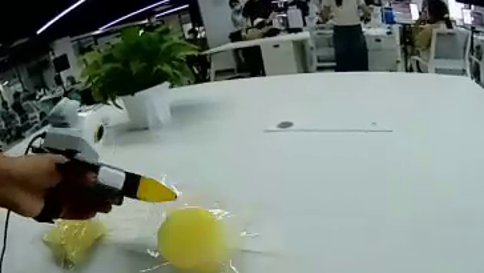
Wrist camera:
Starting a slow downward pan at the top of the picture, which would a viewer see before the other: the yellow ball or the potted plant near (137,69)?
The potted plant.
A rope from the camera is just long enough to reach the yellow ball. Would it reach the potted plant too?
No.
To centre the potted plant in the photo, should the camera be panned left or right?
Left.
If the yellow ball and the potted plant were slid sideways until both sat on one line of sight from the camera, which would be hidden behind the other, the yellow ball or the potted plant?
The potted plant.
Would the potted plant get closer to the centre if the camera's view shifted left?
Yes.
